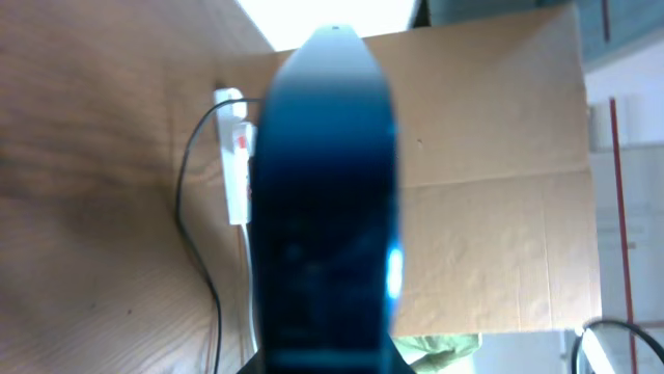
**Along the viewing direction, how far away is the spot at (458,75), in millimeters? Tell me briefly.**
The spot at (458,75) lies at roughly 844 mm from the camera.

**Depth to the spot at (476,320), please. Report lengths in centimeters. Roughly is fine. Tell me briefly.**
The estimated depth of the spot at (476,320) from the camera is 87 cm.

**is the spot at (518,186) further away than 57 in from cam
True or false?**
False

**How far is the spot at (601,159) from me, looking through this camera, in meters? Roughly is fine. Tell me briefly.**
The camera is separated from the spot at (601,159) by 2.64 m.

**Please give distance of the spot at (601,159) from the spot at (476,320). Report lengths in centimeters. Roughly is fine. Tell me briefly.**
Going straight from the spot at (601,159) to the spot at (476,320) covers 255 cm.

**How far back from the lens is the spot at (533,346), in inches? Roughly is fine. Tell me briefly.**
The spot at (533,346) is at a depth of 116 in.

